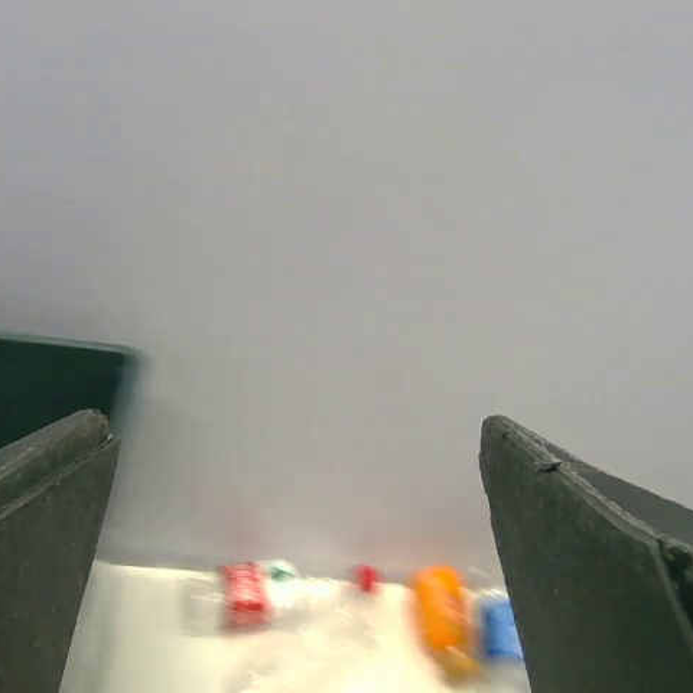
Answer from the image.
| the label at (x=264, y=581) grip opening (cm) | 8 |
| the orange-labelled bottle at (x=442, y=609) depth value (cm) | 70 |
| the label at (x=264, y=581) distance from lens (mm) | 702 |
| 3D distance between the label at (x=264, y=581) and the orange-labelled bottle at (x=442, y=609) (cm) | 20 |
